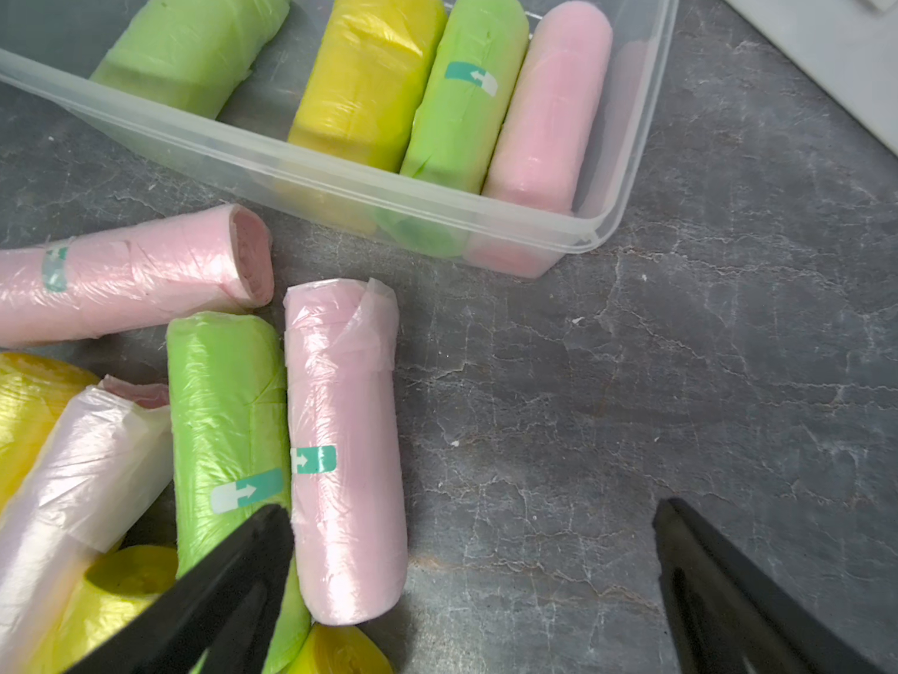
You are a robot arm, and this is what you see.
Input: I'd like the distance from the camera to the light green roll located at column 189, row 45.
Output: 22 cm
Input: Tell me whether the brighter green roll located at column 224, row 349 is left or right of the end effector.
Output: left
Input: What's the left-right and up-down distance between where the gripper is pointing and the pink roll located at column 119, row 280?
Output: 17 cm to the left, 2 cm up
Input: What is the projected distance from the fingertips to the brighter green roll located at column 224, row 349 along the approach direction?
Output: 9 cm
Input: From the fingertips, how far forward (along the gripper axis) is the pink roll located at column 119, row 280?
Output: 11 cm
